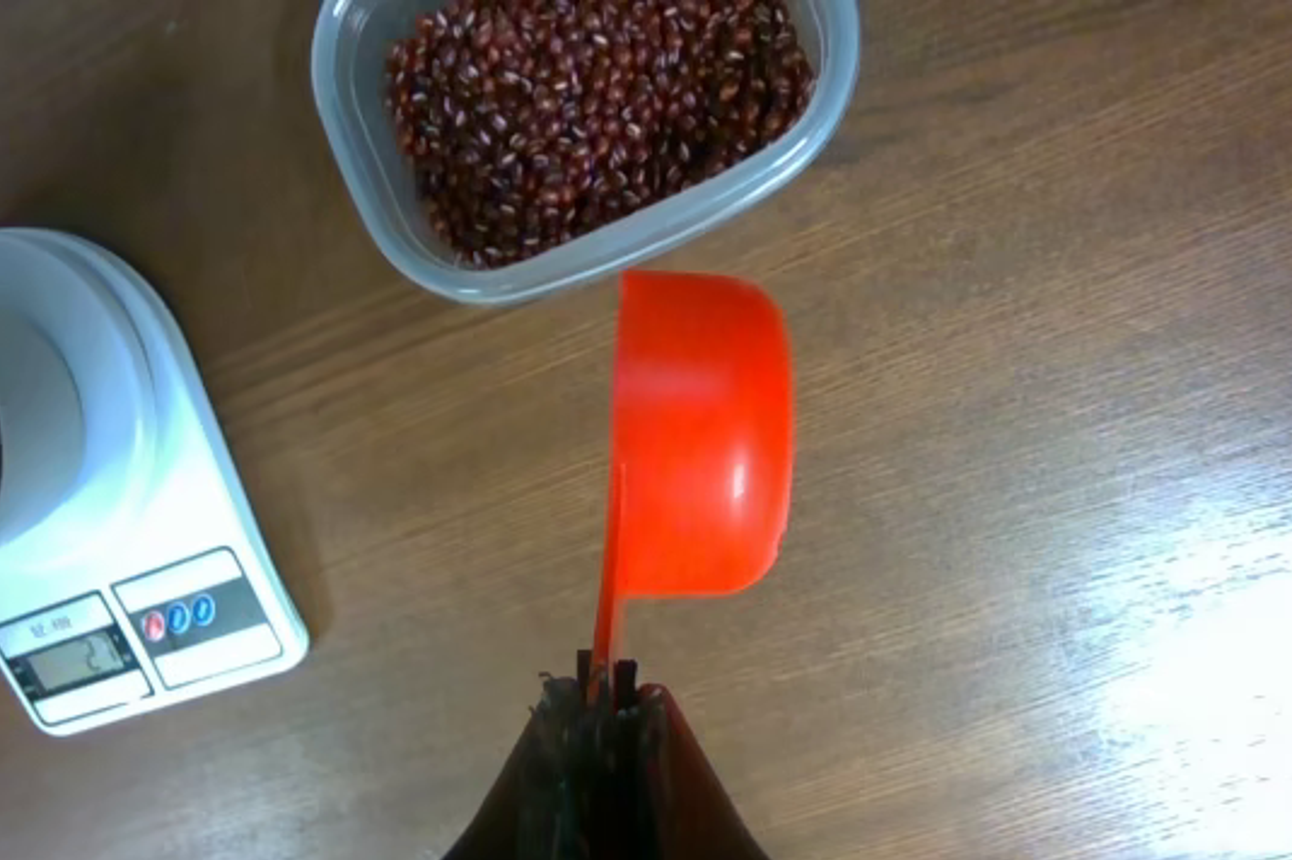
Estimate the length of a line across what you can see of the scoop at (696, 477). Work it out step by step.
Physical size ≈ 2.5 cm
Edges: (611, 471), (787, 484)
Size in pixels = √((787 - 611)² + (484 - 471)²) = 176 px
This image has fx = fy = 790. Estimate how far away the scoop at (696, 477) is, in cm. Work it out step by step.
Depth = focal length × physical size / size in pixels = 790 × 2.5 / 176 = 11.2 cm
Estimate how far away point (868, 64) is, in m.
0.287
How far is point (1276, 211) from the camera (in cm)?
26.8
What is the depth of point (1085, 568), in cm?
29.4
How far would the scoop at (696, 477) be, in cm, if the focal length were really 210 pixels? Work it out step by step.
Depth = focal length × physical size / size in pixels = 210 × 2.5 / 176 = 3.0 cm
